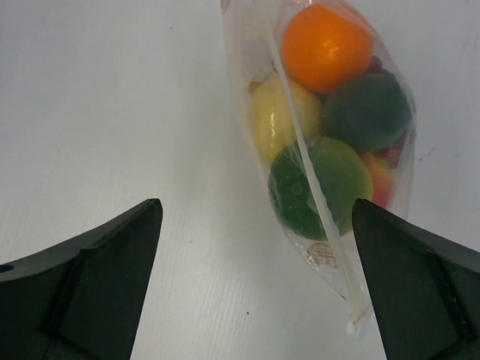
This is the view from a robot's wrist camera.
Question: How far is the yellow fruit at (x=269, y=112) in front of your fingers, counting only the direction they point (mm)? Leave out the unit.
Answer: 123

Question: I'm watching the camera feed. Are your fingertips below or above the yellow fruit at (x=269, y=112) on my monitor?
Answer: below

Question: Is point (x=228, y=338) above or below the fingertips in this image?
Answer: below

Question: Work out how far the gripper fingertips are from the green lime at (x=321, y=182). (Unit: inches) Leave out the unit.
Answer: 3.0

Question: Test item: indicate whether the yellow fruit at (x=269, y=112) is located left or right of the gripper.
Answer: right

